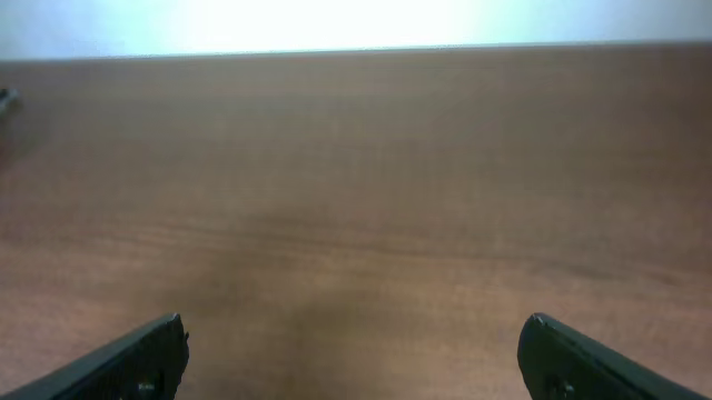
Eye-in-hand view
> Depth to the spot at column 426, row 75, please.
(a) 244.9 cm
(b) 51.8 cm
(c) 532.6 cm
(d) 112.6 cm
(b) 51.8 cm
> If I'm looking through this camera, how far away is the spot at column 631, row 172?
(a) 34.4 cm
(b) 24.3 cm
(a) 34.4 cm
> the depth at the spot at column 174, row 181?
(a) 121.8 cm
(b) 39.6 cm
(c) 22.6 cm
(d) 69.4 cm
(b) 39.6 cm
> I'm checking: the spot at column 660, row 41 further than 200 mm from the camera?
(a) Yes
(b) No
(a) Yes
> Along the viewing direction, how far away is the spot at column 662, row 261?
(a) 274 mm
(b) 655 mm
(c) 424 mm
(a) 274 mm
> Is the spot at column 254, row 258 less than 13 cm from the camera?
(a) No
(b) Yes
(a) No
